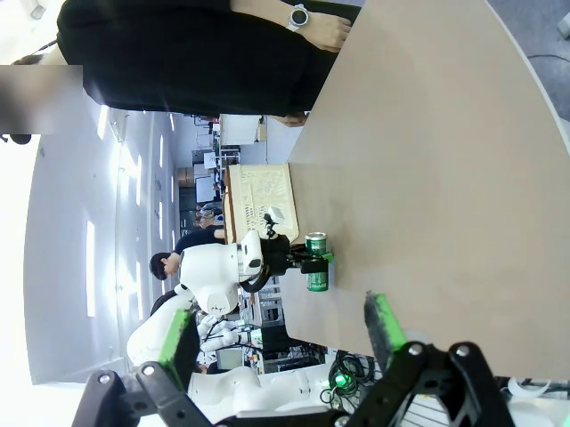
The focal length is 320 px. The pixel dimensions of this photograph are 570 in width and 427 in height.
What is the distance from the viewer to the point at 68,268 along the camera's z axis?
2462 mm

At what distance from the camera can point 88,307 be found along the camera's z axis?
8.873 feet

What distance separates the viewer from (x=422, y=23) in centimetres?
35.0

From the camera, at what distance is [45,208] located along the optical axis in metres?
2.20

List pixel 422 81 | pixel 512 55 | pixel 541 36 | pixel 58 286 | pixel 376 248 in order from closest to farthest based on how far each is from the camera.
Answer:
pixel 512 55 < pixel 422 81 < pixel 376 248 < pixel 541 36 < pixel 58 286

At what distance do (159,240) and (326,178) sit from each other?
14.276 ft

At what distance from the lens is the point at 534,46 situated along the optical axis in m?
0.83

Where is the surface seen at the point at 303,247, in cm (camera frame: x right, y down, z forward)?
(3.2, 6.3, 73.0)

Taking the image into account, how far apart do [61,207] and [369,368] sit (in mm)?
2859

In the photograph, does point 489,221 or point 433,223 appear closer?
point 489,221

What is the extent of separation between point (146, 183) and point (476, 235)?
479.1 cm

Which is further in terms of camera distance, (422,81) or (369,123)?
(369,123)

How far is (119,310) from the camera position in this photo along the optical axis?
3340 mm

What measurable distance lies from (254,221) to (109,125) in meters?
3.39

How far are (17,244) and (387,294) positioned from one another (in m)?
2.52

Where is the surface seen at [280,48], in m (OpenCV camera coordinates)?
(-0.019, -0.384, 0.654)

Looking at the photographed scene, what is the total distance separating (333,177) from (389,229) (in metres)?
0.24

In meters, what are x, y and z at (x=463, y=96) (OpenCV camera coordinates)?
(0.192, -0.136, 0.303)

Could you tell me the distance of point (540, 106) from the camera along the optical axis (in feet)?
0.67

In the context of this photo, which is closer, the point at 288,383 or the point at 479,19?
the point at 479,19

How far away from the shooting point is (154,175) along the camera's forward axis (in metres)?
4.60

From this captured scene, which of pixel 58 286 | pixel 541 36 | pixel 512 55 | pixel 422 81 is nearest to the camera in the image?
pixel 512 55

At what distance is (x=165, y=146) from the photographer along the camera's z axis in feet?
15.20
